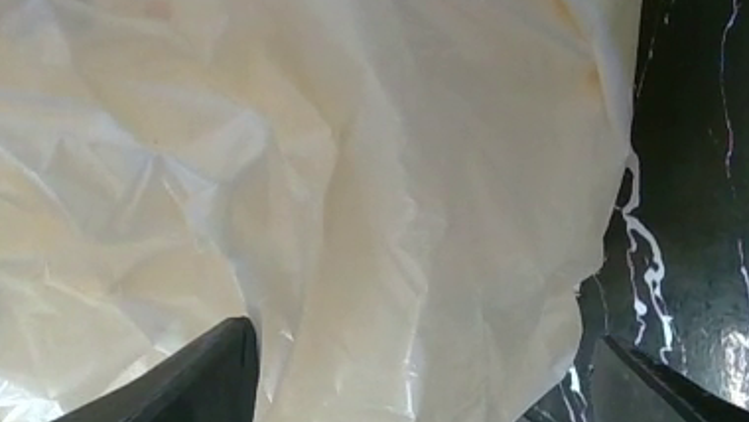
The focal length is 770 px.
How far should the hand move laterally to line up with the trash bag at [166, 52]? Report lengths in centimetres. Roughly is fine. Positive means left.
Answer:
6
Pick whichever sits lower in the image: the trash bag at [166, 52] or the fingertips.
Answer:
the fingertips
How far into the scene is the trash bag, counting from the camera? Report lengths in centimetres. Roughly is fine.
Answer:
18
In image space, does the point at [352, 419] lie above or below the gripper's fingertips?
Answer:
below
